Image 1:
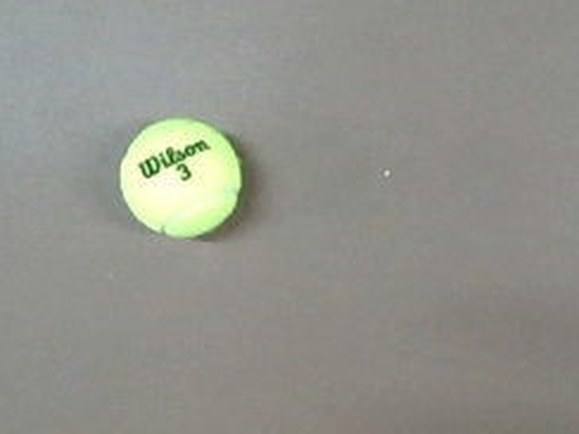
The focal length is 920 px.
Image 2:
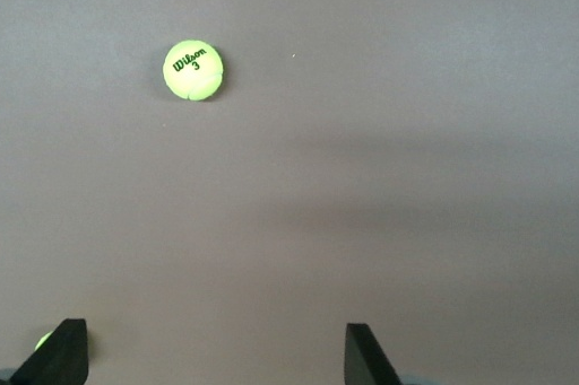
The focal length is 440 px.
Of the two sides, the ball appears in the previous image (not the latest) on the left.
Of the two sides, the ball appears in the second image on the left.
